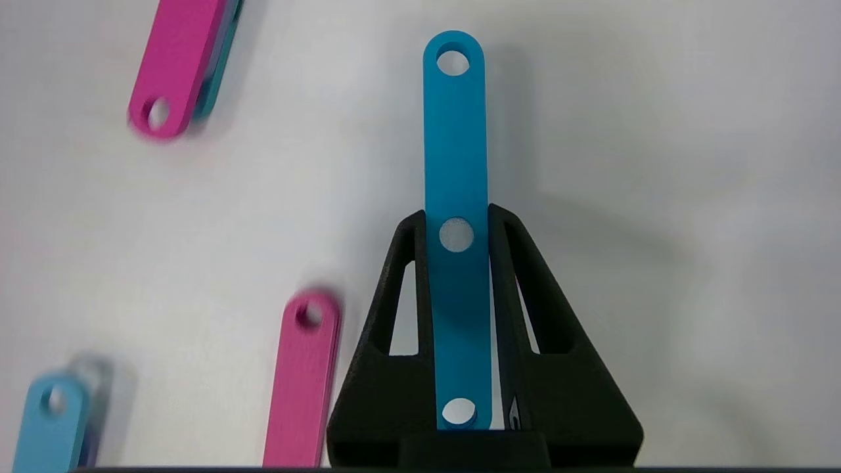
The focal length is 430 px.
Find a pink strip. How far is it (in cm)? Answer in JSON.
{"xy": [299, 408], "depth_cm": 13.9}
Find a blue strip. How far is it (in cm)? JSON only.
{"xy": [454, 92], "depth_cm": 12.6}
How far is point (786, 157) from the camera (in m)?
0.132
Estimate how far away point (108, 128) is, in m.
0.152
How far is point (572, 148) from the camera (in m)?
0.138
